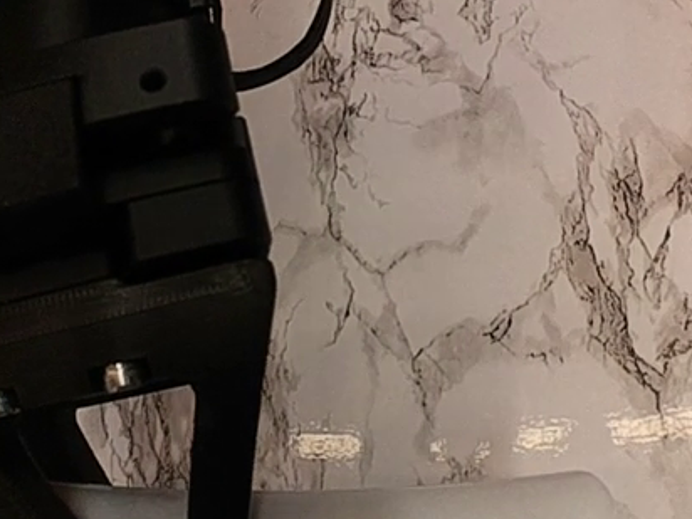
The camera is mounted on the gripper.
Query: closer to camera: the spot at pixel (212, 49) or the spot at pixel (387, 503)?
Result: spot at pixel (212, 49)
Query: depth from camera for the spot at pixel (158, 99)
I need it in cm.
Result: 6.4
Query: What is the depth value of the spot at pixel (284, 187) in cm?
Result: 29.0
